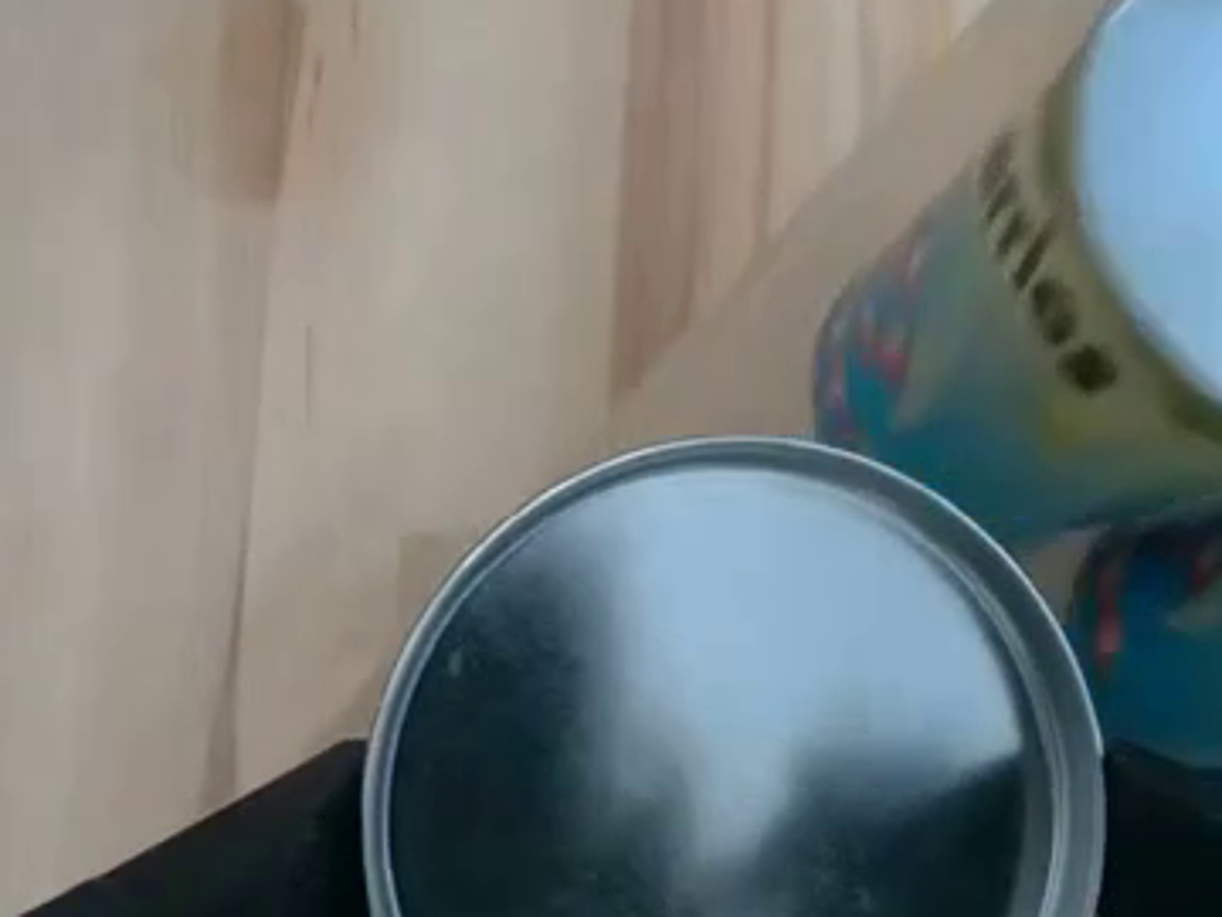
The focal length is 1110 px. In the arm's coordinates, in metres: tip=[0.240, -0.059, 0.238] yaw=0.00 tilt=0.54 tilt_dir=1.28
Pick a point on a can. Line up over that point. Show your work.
Can: pixel (1206, 297)
Spot straight below the gripper: (755, 782)
Offset right in the picture ≈ 0.056 m
Offset up in the picture ≈ 0.056 m
Picture right, in the arm's axes = (cos(yaw), sin(yaw)) = (cos(0.00), sin(0.00)) = (1.000, 0.000)
Picture up, in the arm's axes = (-sin(yaw), cos(yaw)) = (0.000, 1.000)
Move = offset right × picture right + offset up × picture up = 0.056 × (1.000, 0.000) + 0.056 × (0.000, 1.000) = (0.056, 0.056) m
Goal = tip + move = (0.240, -0.059) + (0.056, 0.056) = (0.296, -0.003) m
Length of the move = √(0.056² + 0.056²) = 0.079 m
Already lined up (within 0.02 m)? 0.079 ≥ 0.02, so no
